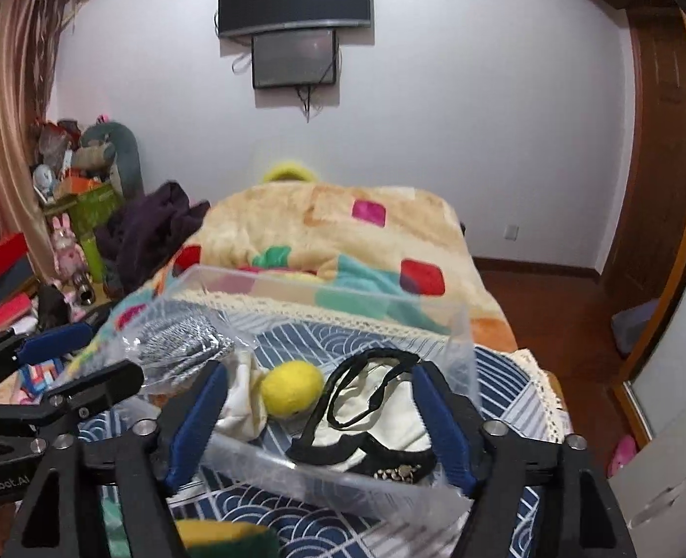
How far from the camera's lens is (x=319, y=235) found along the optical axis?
2.136 ft

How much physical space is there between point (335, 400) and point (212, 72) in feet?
5.29

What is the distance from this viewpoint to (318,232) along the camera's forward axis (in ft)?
2.15

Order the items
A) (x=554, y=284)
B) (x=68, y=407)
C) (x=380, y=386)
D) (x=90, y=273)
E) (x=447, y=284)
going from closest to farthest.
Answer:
(x=68, y=407) < (x=380, y=386) < (x=447, y=284) < (x=90, y=273) < (x=554, y=284)

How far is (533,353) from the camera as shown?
1118 mm

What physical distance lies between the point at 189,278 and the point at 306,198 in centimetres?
54.1

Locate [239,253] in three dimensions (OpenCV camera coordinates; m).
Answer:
(-0.223, -0.058, 0.638)

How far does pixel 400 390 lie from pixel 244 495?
13.1cm

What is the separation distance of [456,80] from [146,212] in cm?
142.8

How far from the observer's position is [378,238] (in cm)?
63.7

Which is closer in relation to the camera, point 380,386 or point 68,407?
point 68,407

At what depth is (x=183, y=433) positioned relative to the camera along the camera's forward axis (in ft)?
0.22

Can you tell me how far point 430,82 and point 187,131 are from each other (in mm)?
1250

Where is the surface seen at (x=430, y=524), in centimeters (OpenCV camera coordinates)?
(5.9, 15.1, 13.9)

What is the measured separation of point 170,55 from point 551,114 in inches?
80.76

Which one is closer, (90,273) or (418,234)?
(418,234)

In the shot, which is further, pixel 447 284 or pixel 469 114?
pixel 469 114

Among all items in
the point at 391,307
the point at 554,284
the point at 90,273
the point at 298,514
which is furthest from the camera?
the point at 554,284

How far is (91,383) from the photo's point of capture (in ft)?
0.29

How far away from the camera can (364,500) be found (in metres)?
0.13

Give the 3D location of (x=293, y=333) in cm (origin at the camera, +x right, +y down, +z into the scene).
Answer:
(-5.0, 5.5, 30.4)

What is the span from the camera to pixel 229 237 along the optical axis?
0.67 meters

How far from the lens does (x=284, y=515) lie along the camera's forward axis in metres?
0.15
